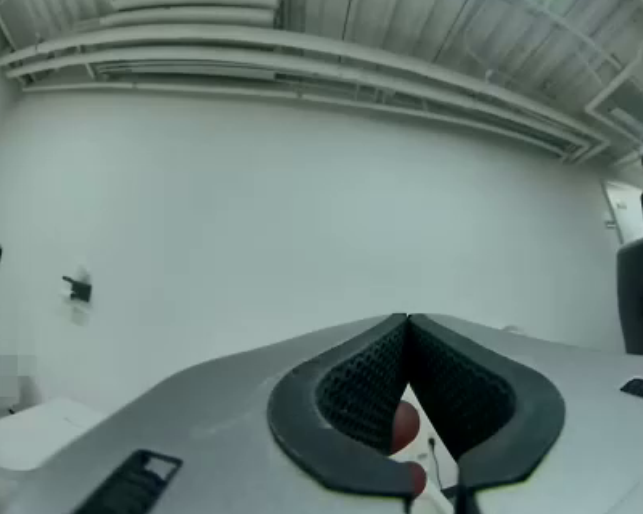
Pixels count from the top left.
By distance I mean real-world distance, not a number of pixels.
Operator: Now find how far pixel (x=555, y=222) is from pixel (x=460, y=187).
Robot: 1.01 m
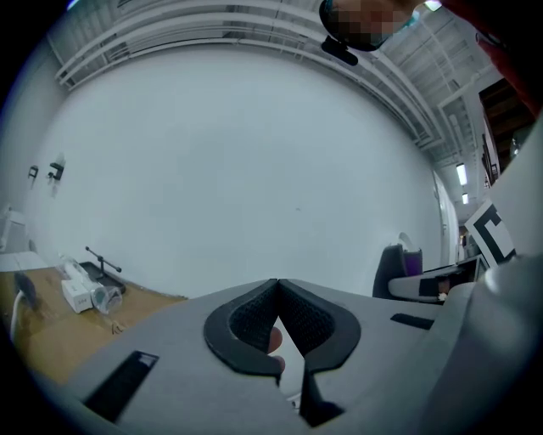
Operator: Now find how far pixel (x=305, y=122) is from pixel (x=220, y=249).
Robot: 0.75 m
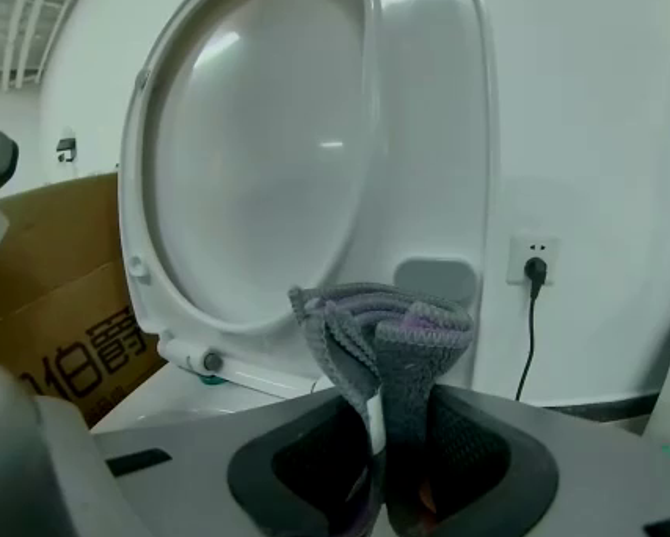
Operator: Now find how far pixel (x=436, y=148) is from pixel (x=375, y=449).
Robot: 0.14 m
